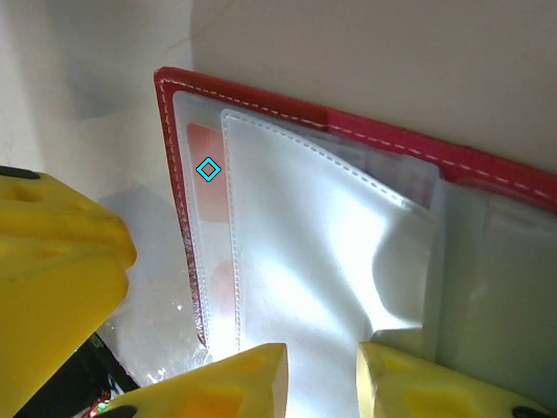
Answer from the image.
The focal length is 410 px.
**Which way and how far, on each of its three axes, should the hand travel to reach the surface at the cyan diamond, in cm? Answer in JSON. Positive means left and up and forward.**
{"left_cm": 3.0, "up_cm": 3.5, "forward_cm": 3.2}

